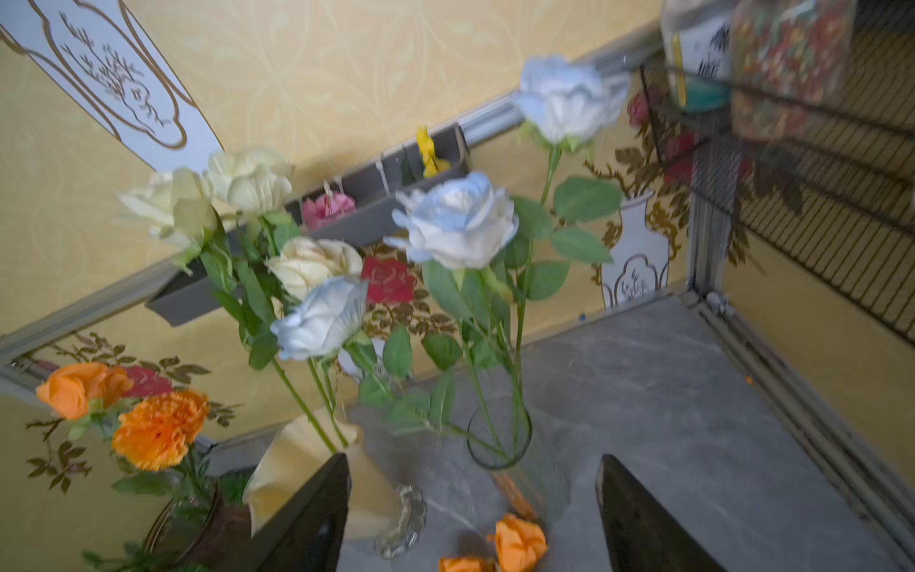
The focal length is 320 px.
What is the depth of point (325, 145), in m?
0.429
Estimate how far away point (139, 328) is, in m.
0.565
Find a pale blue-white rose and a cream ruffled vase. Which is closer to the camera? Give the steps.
Pale blue-white rose: pixel (459, 221), depth ≈ 19.8 cm
Cream ruffled vase: pixel (386, 517), depth ≈ 45.4 cm
Depths: 19.8 < 45.4
Closer to the camera: pale blue-white rose
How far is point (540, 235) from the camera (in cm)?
26.2
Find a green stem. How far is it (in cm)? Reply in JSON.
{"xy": [338, 427], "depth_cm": 39.1}
